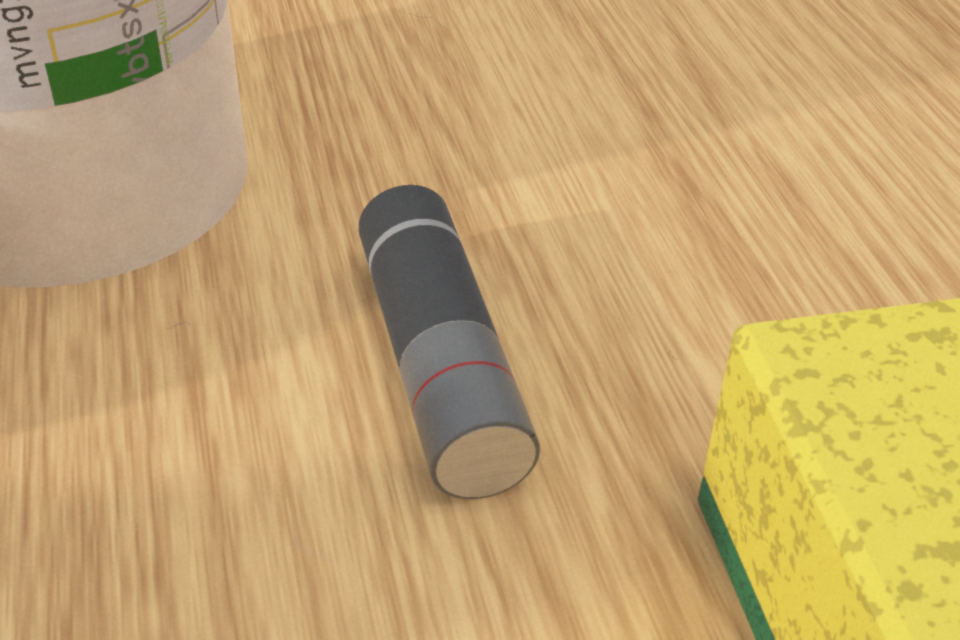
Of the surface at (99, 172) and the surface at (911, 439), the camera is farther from the surface at (99, 172).
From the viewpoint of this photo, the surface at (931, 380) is 17.2 centimetres away.
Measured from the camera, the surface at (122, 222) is 23.8 centimetres away.
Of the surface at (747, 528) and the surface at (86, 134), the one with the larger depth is the surface at (86, 134).
